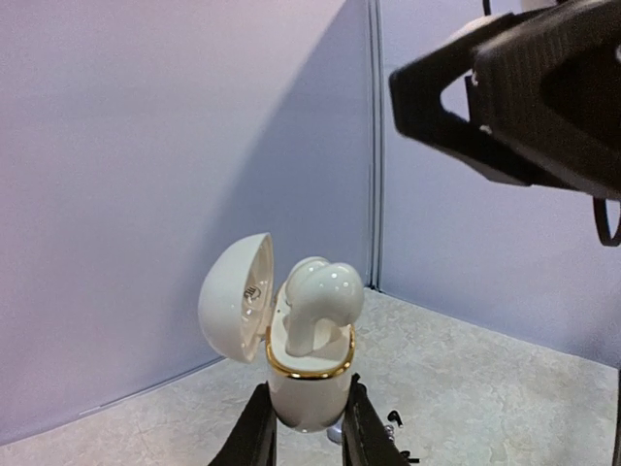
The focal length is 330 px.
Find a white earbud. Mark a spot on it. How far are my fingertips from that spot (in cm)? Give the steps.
Where the fingertips would meet: pixel (308, 399), depth ≈ 9.3 cm
White earbud: pixel (322, 290), depth ≈ 7.1 cm
Forward = object depth - fingertip depth = 7.1 - 9.3 = -2.2 cm
Right of the fingertips ≈ 0.3 cm
Down from the fingertips ≈ -3.9 cm
Distance = √(forward² + right² + down²) = √((-2.2)² + 0.3² + (-3.9)²) = 4.5 cm
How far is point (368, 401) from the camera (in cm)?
8.1
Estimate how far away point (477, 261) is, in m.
0.724
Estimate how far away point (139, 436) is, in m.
0.403
